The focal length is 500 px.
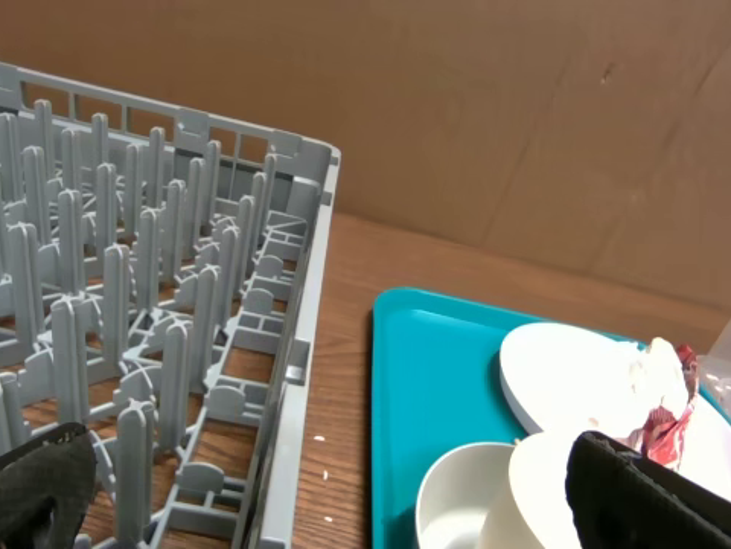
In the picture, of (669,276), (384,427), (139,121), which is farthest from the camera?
(669,276)

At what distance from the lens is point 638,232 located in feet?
2.04

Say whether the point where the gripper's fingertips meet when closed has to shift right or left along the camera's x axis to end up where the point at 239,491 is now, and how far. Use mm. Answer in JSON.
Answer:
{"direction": "left", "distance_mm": 56}

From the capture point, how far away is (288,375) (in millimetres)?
213

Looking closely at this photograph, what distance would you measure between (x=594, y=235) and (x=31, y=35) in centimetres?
69.7

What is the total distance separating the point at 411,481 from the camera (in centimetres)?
29.7

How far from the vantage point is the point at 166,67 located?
1.769 ft

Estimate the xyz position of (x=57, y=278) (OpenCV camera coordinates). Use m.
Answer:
(-0.222, 0.003, 0.340)

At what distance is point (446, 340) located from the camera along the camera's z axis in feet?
1.42

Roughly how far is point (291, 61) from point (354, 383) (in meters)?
0.36

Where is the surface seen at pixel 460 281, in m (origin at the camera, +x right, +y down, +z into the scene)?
(0.102, 0.007, 0.544)

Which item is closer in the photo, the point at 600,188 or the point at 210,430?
the point at 210,430

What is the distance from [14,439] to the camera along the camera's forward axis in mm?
183

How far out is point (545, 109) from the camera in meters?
0.55

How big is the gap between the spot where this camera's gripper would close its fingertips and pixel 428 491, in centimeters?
17.5

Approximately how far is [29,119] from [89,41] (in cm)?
17.5

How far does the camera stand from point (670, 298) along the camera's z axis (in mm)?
660

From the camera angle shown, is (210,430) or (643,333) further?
(643,333)

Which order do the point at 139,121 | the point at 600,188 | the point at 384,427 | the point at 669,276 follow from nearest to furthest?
the point at 384,427
the point at 139,121
the point at 600,188
the point at 669,276

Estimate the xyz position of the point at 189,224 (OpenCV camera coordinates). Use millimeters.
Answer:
(-155, -43, 425)

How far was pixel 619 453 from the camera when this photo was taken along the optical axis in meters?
0.09

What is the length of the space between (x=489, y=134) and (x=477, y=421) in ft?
1.11

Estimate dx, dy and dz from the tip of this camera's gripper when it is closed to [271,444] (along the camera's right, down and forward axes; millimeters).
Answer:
(-27, 28, 85)

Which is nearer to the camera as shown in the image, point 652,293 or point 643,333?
point 643,333

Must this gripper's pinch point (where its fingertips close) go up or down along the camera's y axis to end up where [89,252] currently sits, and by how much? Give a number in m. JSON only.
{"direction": "up", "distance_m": 0.052}

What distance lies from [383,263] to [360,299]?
0.280ft

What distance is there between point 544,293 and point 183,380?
0.45 m
